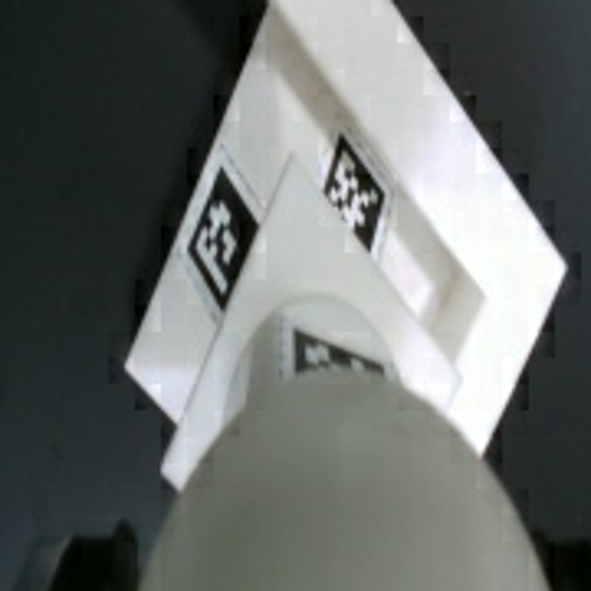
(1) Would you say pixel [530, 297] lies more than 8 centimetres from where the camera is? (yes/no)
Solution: Yes.
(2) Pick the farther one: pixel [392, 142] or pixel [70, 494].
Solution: Pixel [70, 494].
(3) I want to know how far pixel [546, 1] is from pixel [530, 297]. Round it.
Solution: 6 centimetres.
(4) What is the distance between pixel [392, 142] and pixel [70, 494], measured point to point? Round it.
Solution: 14 centimetres.
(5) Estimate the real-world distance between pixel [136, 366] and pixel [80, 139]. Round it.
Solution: 5 centimetres.
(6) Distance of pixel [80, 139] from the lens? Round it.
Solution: 18 centimetres.
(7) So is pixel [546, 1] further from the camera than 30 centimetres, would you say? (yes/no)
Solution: No.
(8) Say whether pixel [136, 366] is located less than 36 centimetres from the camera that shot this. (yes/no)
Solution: Yes.
